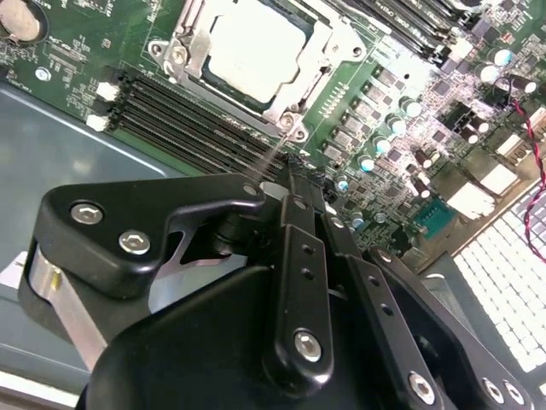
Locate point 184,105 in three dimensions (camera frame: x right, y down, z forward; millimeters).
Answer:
(-51, -57, 198)

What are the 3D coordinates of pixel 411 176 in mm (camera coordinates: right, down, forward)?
(92, -18, 221)

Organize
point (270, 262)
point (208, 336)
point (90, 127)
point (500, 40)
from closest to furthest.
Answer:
point (208, 336) < point (270, 262) < point (500, 40) < point (90, 127)

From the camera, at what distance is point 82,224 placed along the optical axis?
70mm

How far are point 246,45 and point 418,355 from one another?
16.0 cm

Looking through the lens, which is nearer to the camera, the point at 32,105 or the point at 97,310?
the point at 97,310

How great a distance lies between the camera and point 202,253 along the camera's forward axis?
0.348ft

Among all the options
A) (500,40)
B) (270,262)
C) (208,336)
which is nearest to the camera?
(208,336)

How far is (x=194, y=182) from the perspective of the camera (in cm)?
10.2

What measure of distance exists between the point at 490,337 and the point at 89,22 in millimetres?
263

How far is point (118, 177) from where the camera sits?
0.677 ft

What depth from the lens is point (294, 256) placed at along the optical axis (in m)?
0.09

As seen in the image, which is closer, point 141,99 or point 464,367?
point 464,367

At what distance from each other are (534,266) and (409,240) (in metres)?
0.07

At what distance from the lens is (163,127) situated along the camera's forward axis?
0.20 metres

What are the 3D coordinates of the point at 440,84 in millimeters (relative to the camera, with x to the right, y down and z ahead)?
(95, -67, 190)

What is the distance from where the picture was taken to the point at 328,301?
0.08m

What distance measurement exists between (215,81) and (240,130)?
1.26 inches

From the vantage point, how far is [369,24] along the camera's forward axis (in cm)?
17.4

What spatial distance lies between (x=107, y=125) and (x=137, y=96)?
0.078 feet

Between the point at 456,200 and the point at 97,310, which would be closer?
the point at 97,310

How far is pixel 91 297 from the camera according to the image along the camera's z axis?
6.8 centimetres
